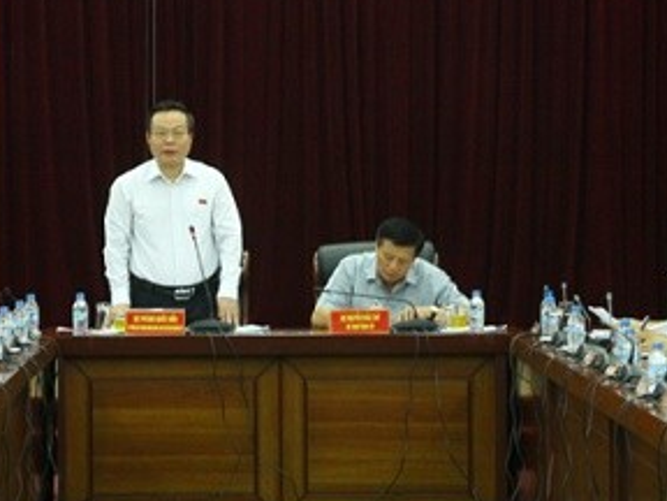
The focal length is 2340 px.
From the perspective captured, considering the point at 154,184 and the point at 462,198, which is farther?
the point at 462,198

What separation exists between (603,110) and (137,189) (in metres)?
3.23

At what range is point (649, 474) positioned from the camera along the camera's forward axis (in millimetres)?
5373

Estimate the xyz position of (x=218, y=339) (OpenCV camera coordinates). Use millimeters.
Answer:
(-378, 294, 7721)

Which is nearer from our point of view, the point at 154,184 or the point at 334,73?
the point at 154,184

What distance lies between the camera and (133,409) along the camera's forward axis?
7.75 meters

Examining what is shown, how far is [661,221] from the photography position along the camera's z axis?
11.1 meters

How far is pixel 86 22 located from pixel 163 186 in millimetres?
2558

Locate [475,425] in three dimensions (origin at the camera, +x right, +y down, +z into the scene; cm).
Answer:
(48, 58, 783)

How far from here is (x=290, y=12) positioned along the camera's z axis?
10.9m

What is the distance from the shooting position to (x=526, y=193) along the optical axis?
11.1 metres

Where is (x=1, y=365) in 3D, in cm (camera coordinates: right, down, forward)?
(-96, 33, 676)

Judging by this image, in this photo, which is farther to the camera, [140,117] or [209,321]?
[140,117]

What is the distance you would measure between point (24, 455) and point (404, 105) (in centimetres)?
423

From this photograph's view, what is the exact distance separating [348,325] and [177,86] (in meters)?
3.39

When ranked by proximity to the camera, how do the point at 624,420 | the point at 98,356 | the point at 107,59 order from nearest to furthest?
the point at 624,420, the point at 98,356, the point at 107,59

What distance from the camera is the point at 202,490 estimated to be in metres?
7.75

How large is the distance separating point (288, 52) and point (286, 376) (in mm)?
3502

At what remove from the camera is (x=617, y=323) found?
6688 mm

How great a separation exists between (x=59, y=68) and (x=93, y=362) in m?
3.44

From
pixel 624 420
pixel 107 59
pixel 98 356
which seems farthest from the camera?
pixel 107 59

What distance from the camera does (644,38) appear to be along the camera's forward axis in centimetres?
1102

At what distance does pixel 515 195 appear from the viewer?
1112 centimetres
